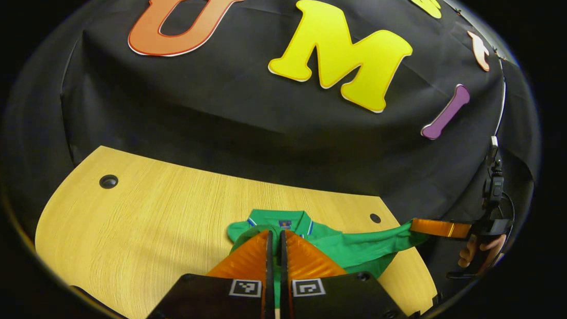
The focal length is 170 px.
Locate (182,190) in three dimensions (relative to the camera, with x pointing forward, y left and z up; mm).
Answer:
(344, 247, -84)

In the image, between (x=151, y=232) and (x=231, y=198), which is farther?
(x=231, y=198)

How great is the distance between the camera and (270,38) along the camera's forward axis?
9.87 inches

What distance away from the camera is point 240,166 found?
0.411 m

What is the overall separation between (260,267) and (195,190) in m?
0.348

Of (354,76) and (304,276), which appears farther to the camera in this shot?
(354,76)

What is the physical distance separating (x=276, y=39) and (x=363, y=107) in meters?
0.275

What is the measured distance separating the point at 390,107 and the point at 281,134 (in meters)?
0.322

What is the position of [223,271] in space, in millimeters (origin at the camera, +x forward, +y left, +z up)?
(73, 36, -77)

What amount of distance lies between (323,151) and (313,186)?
5.39 inches

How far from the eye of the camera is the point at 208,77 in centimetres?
27.4

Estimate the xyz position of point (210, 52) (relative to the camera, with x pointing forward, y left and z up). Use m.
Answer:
(0.244, 0.144, 0.249)

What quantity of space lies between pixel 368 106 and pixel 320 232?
0.369 m

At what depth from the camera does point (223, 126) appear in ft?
1.126

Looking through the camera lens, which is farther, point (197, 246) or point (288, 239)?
point (197, 246)

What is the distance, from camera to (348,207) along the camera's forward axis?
48.7 cm

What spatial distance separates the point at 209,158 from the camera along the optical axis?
38.3cm

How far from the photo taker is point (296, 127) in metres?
0.373

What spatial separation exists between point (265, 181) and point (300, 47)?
1.296 feet

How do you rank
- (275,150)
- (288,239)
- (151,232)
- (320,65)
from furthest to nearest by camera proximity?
(275,150)
(320,65)
(151,232)
(288,239)

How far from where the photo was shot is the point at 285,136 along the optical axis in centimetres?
38.1

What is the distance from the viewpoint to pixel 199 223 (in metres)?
0.288

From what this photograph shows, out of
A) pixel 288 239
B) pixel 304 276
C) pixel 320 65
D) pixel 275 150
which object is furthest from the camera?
pixel 275 150
